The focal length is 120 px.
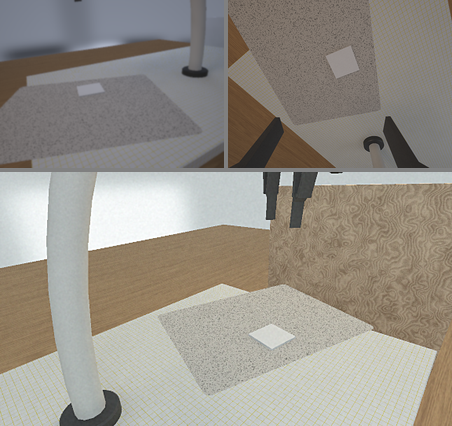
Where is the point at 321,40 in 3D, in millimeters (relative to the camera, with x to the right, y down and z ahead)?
(-54, -125, 341)

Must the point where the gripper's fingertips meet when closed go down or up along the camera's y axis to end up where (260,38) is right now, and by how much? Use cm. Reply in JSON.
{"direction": "up", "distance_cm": 17.4}

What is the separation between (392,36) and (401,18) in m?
0.046

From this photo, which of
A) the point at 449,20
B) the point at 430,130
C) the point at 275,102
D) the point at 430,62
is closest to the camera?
the point at 449,20

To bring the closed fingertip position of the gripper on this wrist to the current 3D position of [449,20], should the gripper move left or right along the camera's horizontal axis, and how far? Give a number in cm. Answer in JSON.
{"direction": "right", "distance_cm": 29.6}

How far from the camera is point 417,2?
0.970 ft

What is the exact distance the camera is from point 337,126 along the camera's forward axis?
19.74 inches

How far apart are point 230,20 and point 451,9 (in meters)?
1.666

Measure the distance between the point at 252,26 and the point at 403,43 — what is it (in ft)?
1.405

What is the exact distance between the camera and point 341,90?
1.370ft

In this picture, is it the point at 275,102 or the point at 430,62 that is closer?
the point at 430,62

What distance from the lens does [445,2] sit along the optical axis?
0.969 feet

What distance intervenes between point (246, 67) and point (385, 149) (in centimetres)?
66.1

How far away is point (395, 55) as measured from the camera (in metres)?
0.358

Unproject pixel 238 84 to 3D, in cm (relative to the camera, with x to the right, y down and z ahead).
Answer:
(-35.4, 0.1, 41.2)

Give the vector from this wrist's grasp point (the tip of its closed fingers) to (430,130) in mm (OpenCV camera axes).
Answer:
(392, 157, 378)

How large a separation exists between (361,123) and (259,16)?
48.7cm

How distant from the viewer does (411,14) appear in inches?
12.14

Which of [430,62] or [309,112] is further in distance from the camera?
[309,112]

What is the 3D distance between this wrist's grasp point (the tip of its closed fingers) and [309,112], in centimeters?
36.5

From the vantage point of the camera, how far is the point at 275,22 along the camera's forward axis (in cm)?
32.1

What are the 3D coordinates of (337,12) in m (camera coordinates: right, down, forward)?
(-0.008, -0.185, 0.309)

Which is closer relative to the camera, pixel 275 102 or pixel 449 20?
pixel 449 20

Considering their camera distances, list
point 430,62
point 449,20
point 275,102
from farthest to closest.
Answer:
point 275,102 → point 430,62 → point 449,20

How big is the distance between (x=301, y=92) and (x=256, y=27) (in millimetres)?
231

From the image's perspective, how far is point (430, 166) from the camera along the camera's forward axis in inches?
24.74

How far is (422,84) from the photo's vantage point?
40.3cm
